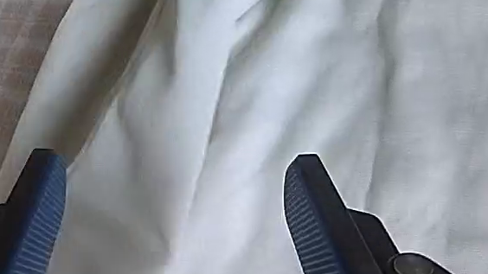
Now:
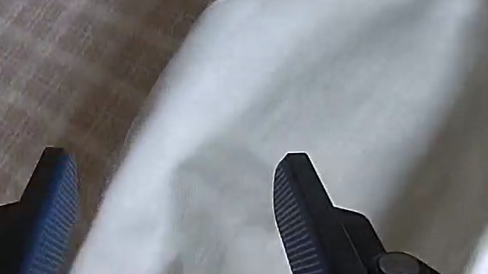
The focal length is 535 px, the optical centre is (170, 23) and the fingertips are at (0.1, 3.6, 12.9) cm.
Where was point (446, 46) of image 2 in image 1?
[342, 28]
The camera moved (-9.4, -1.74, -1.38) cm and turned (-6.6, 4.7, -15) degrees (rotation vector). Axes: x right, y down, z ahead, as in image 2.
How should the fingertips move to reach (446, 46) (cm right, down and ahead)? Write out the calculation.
In image 1: (342, 28)
Lens distortion: too large to triangulate
Estimated depth: about 26.4 cm
Right of the camera: about 15.1 cm
Down from the camera: about 1.2 cm
From the fingertips = (right, down, depth) - fingertips = (15.1, 1.2, 26.4) - (0.1, 3.6, 12.9) = (15.0, -2.4, 13.5) cm
If I closed now, would that point be between the fingertips? no
